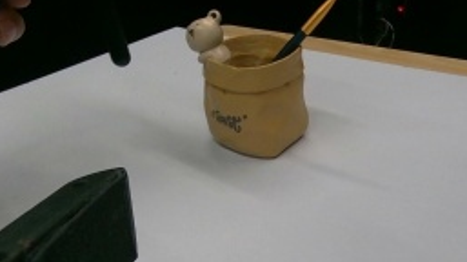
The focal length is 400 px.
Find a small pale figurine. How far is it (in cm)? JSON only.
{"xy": [204, 31], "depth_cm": 27.8}
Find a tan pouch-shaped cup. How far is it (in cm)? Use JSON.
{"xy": [257, 115], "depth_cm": 28.8}
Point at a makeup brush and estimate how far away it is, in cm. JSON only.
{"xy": [318, 15], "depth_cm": 27.5}
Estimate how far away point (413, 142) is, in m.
0.313
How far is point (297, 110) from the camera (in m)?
0.305
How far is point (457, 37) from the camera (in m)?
1.617
